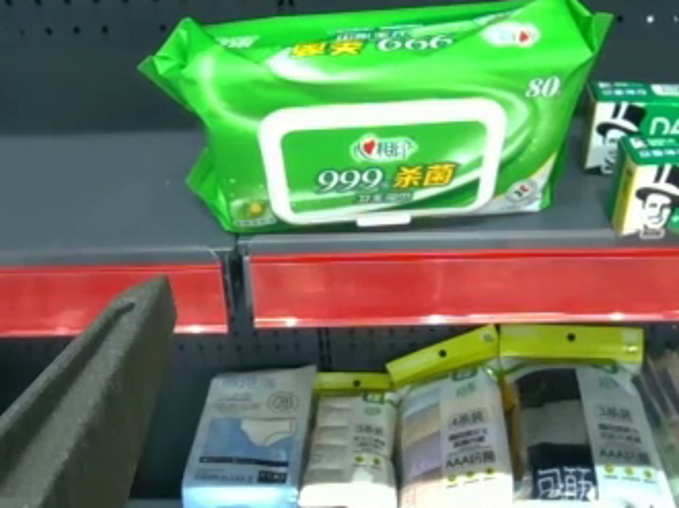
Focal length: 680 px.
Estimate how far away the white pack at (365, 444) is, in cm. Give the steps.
Real size ≈ 8.8 cm
Edges: (312, 442), (394, 446)
Size in the image = sqrt((394 - 312)^2 + (446 - 442)^2) = 82 px
Distance = focal length * real size / size in the image = 680 * 8.8 / 82 = 73.0 cm
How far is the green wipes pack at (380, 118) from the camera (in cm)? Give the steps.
Real size ≈ 10.0 cm
Edges: (372, 14), (389, 223)
Size in the image = sqrt((389 - 372)^2 + (223 - 14)^2) = 210 px
Distance = focal length * real size / size in the image = 680 * 10.0 / 210 = 32.4 cm
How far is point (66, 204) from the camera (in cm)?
40.5
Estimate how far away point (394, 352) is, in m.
0.815
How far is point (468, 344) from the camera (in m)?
0.754
